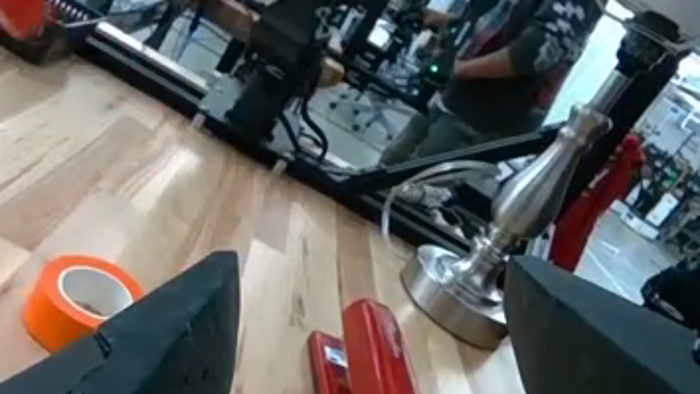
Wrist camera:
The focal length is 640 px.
Question: Does the gripper move away from the orange tape roll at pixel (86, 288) when it travels right?
Answer: yes

Question: In the direction the gripper is pointing, would moving 110 millimetres leave the fingertips short of the orange tape roll?
Answer: yes

